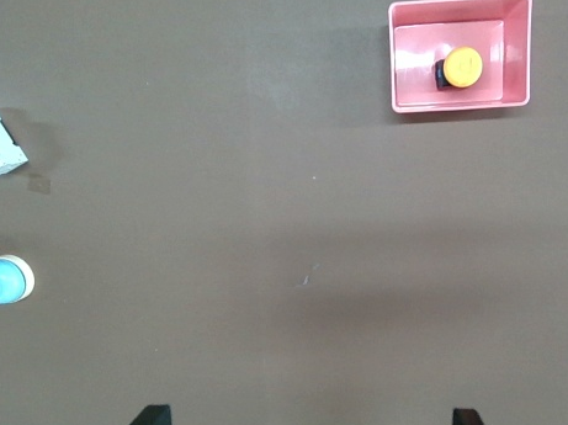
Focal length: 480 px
Prompt: Test: the yellow button width greater than 2 cm? Return JSON.
Response: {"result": true}

